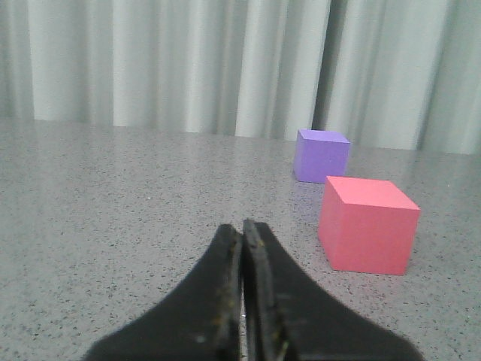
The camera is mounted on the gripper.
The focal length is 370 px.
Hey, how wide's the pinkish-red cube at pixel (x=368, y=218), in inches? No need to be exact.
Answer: 3 in.
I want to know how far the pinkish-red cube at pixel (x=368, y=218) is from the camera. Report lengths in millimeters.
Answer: 288 mm.
